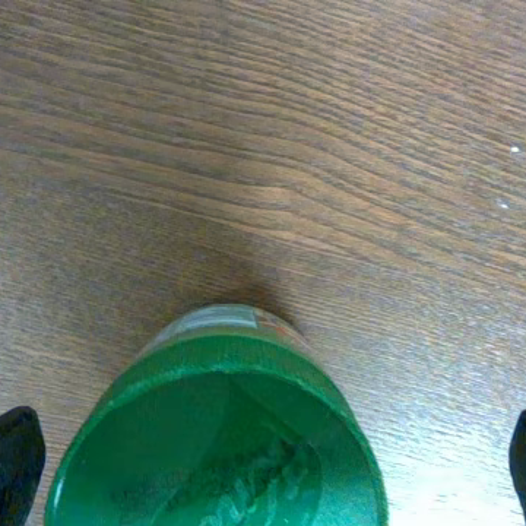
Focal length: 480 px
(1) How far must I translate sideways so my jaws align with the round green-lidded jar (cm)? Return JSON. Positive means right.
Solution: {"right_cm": -1.0}
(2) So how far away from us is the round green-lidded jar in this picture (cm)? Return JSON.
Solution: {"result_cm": 9.0}
